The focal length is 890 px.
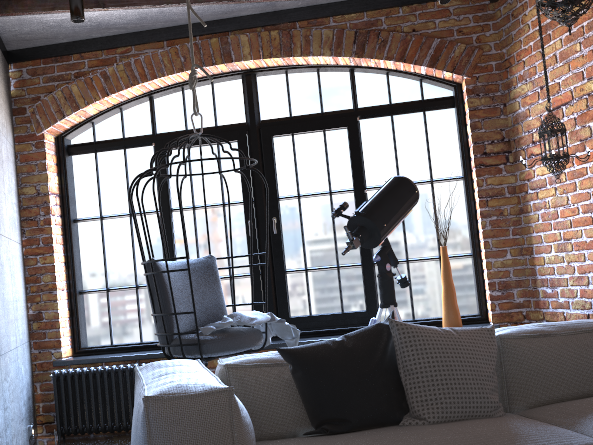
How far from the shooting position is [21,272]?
19.3 ft

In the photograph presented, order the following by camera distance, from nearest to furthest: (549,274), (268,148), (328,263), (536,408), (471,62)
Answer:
(536,408) < (549,274) < (471,62) < (268,148) < (328,263)

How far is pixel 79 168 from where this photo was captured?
43171mm

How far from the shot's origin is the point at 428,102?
20.1ft

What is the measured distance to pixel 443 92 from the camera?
143 ft

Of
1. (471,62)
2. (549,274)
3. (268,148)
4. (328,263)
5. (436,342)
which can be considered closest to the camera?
(436,342)

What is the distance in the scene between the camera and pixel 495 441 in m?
2.76

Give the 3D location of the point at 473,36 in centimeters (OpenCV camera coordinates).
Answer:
(114, -121, 585)

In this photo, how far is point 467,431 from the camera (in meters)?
2.88

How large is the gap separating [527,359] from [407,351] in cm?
58

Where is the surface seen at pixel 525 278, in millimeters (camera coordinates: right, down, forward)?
(1443, 355, 5741)

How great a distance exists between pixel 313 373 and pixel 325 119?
3.34 metres

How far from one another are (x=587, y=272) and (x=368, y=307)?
158 cm

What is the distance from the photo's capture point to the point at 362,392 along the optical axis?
3.08 meters

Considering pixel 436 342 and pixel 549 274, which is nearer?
pixel 436 342

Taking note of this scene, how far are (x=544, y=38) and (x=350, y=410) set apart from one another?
304cm

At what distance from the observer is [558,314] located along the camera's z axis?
5366 millimetres

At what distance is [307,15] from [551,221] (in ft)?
6.77

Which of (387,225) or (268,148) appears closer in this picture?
(387,225)

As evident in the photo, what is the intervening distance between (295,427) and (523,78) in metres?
3.16

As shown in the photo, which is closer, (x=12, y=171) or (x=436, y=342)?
(x=436, y=342)

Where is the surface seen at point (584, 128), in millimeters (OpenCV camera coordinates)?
(1544, -506, 4906)

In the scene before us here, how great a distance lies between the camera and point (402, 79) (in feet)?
144
